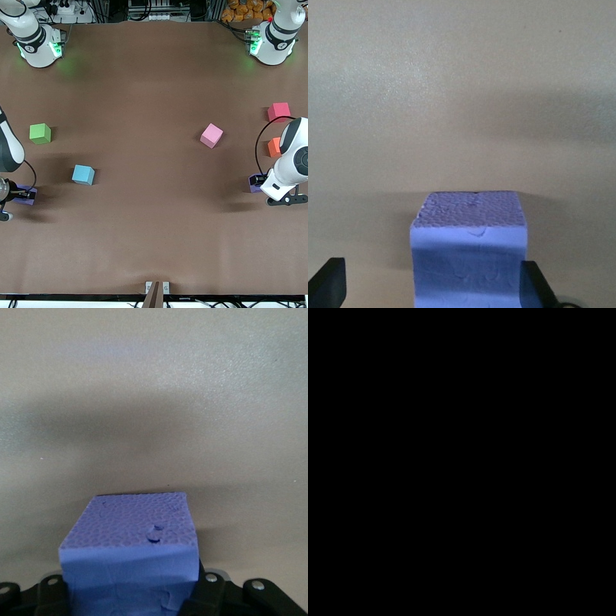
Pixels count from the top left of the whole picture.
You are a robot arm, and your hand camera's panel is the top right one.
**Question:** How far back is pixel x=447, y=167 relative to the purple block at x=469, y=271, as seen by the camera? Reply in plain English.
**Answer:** 2.0 inches.

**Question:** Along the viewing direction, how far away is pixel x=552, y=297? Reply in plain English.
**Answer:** The depth is 4.6 inches.

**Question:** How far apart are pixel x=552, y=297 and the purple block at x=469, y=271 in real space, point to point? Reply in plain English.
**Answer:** It comes to 1.8 inches.

